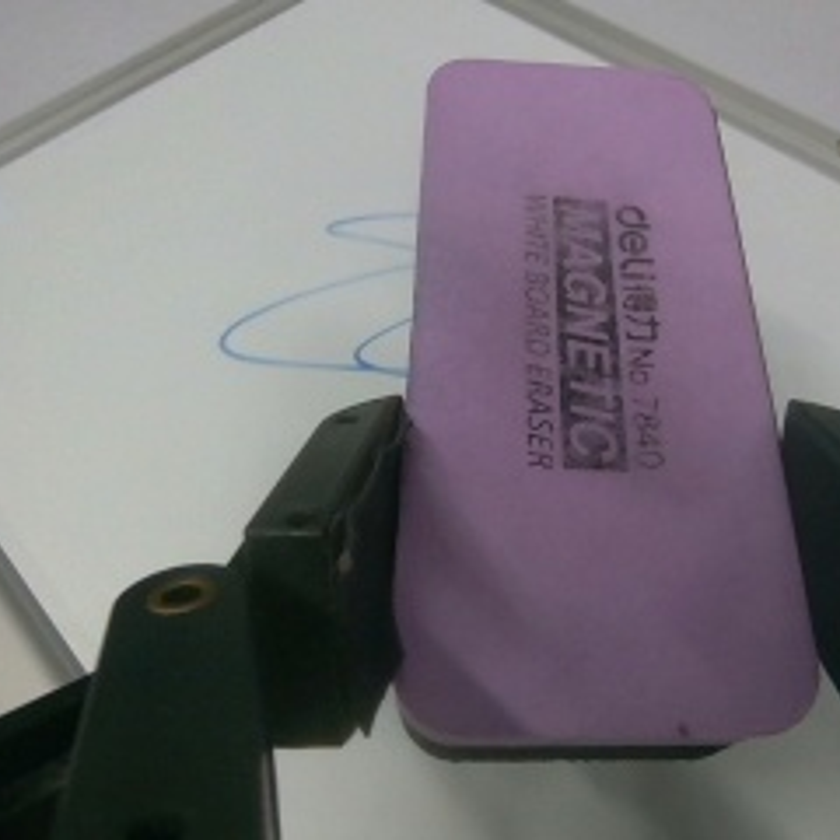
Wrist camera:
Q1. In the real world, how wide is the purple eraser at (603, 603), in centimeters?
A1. 4.6 cm.

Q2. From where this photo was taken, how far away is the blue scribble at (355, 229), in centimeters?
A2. 22.8 cm.

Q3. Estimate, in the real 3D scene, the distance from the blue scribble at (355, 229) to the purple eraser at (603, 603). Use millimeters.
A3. 173 mm.

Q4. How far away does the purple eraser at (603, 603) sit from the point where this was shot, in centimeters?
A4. 8.4 cm.

